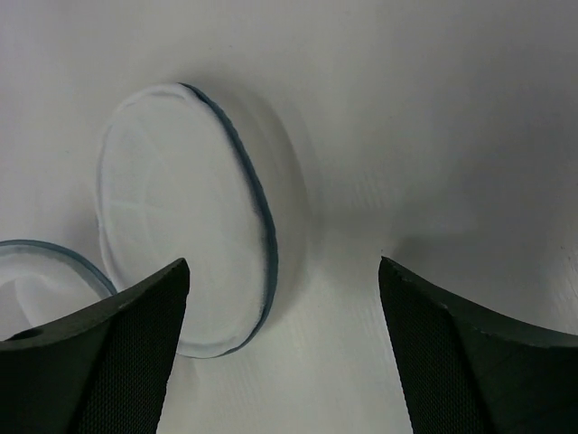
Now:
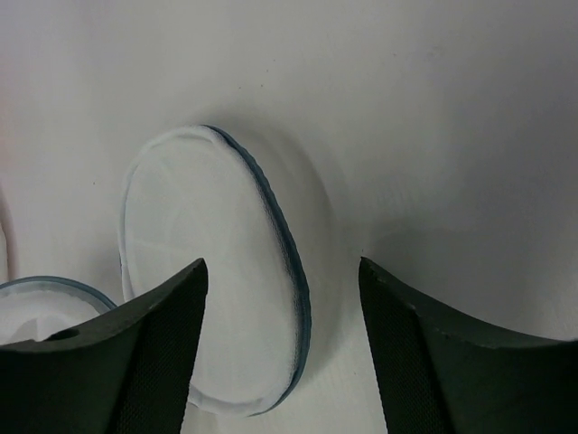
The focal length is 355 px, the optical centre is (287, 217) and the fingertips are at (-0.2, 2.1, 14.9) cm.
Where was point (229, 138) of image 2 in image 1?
[203, 95]
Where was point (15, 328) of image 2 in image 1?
out of view
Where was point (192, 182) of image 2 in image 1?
[167, 140]
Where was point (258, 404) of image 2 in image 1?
[231, 342]
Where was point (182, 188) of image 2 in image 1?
[158, 147]
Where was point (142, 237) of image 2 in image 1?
[118, 197]
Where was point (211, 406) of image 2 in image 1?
[190, 350]
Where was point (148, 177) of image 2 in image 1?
[123, 137]
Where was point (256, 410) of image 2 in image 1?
[229, 347]
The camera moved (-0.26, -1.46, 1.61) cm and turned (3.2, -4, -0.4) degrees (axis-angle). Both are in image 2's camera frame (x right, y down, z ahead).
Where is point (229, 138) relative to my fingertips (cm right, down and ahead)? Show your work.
Same point in image 1: (203, 95)
Lens distortion: small
Without the rotation = (203, 95) rotated by (-3.2, 4, 0.4) degrees = (231, 118)
Parallax in y = 118 - 138 = -20 px
Pixels from centre = 118 - 217 = -99 px
Depth = (focal length × move down - pixels from centre × move ahead) / parallax = (355 × (-1.46) - (-99) × 1.61) / (-20) = (-518.3 - (-159.39)) / (-20) = -358.91 / (-20) = 17.9 cm
Right of the camera = (x - centre x) × depth / focal length = (229 - 287) × 17.9 / 355 = -2.9 cm
Down from the camera = (y - centre y) × depth / focal length = (138 - 217) × 17.9 / 355 = -4.0 cm
Offset = (right, down, depth) - fingertips = (-2.9, -4.0, 17.9) - (-0.2, 2.1, 14.9) = (-2.7, -6.1, 3.0) cm
Is that point where the fingertips would close? no
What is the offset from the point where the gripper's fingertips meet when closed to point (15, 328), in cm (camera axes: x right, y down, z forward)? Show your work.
Same point in image 1: out of view, so can't triangulate
Depth ≈ 25.2 cm
Right of the camera ≈ -19.6 cm
Down from the camera ≈ 8.0 cm
Offset = (right, down, depth) - fingertips = (-19.6, 8.0, 25.2) - (-0.2, 2.1, 14.9) = (-19.4, 5.9, 10.3) cm
Is that point where the fingertips would close? no
